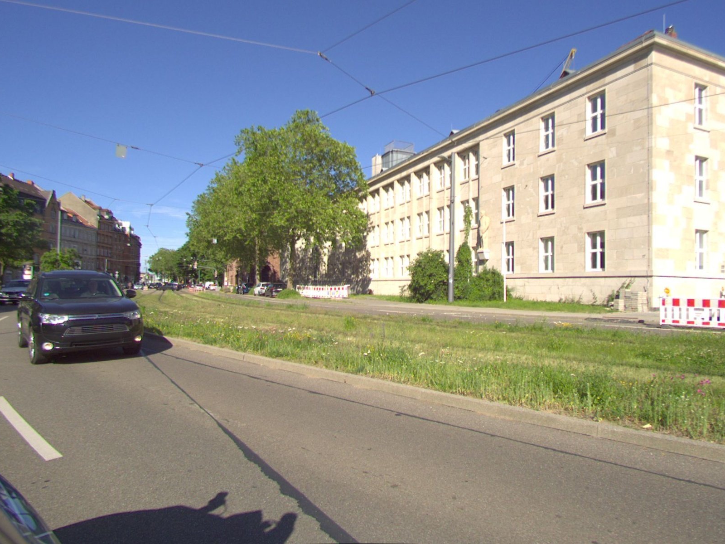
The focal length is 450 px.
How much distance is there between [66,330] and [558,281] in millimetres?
23561

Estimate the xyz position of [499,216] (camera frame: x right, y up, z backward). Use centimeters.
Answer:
(908, 361, -2992)

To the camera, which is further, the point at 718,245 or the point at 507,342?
the point at 718,245

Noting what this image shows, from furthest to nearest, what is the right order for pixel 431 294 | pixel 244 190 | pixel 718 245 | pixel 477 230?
pixel 244 190, pixel 477 230, pixel 431 294, pixel 718 245

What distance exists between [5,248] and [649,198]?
173ft

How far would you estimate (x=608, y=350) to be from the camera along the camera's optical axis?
8338mm

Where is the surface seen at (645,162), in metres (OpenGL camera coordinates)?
(13.08, 4.93, -20.75)

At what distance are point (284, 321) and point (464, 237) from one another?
22101 millimetres

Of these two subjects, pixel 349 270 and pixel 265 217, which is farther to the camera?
pixel 349 270

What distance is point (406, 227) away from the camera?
42252 millimetres

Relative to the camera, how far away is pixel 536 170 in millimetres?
26923

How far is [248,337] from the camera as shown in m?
9.53

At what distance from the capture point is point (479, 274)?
90.7 ft

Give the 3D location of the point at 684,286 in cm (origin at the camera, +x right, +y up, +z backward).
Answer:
(1507, -64, -2106)

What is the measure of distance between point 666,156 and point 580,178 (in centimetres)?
405

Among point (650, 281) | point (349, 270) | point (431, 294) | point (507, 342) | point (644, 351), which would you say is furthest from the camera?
point (349, 270)

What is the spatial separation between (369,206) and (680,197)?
32.1m

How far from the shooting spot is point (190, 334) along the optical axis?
1086 cm

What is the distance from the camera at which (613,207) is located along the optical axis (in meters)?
22.2

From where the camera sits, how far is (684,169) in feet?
70.1

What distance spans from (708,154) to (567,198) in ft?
21.6

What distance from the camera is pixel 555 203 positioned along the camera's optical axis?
25.5 m

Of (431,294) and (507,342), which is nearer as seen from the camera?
(507,342)
